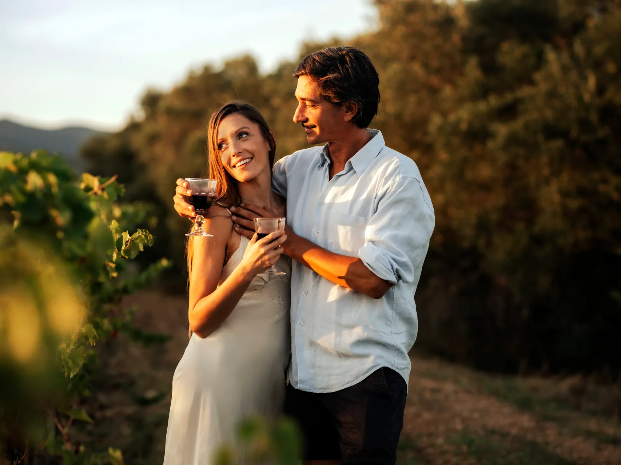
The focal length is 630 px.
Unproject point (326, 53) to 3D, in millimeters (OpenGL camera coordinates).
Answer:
(84, 919, -3253)

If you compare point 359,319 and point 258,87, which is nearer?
point 359,319

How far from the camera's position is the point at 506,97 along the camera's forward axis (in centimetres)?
1341

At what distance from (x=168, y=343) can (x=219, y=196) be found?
35.9 feet

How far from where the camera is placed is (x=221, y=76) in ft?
103

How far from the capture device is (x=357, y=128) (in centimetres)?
336

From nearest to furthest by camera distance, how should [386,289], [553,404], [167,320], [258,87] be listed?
[386,289]
[553,404]
[167,320]
[258,87]

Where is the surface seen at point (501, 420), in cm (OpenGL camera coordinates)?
(241, -237, -801)

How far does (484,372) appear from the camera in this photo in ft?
42.1

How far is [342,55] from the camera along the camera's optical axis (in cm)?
326

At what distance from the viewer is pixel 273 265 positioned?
10.7ft

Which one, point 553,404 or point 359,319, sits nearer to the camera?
point 359,319

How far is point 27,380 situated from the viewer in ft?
3.67

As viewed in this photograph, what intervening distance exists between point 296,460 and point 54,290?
1.93 feet

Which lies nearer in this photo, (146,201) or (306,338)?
(306,338)

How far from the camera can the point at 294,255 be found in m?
3.11

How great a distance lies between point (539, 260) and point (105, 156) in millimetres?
27882

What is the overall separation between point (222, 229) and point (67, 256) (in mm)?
1848

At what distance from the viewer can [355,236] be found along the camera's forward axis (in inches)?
123

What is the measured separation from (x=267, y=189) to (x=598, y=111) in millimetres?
9552

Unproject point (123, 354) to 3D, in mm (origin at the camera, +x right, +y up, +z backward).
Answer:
(-3226, -2105, -10897)

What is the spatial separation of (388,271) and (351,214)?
434mm

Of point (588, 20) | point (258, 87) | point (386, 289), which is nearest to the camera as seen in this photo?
point (386, 289)
